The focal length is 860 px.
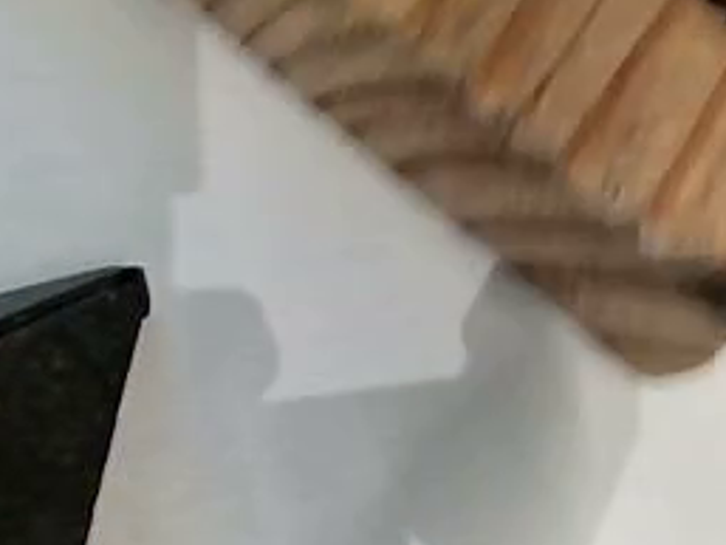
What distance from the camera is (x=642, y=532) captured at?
0.116 m

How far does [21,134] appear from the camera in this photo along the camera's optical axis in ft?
0.350

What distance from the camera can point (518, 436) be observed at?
4.52 inches

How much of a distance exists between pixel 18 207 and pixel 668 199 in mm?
76

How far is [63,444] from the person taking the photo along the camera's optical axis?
8.7 cm

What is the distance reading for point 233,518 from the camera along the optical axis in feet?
0.345

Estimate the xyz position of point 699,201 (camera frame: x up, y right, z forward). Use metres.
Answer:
(0.008, 0.040, 0.098)

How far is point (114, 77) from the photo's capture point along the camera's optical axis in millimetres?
110

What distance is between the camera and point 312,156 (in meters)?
0.115

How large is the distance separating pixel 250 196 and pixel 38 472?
0.141 feet

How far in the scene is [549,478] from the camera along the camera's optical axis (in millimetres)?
115

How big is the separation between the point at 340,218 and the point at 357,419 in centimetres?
2.6

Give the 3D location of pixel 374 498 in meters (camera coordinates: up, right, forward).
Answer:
(-0.028, 0.002, 0.109)

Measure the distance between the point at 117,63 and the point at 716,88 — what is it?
0.243ft

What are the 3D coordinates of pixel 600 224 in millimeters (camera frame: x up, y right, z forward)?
(6, 28, 99)

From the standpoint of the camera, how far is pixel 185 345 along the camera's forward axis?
10.7cm

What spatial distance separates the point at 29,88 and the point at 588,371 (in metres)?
0.080
